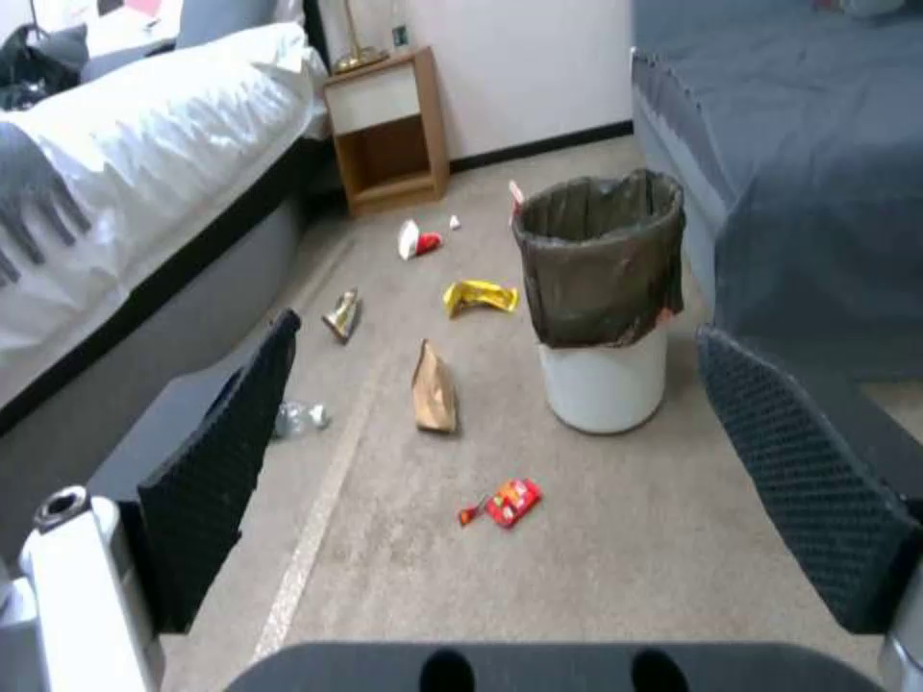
- Planning a pinch grasp: is the trash can narrower than the 40 centimetres finger gap?
- Yes
- How far is the trash can from me, looking through this camera? Write numbers in words.
- Sixty centimetres
- I'd like the distance from the camera to the yellow wrapper. Write numbers in words.
- One hundred thirteen centimetres
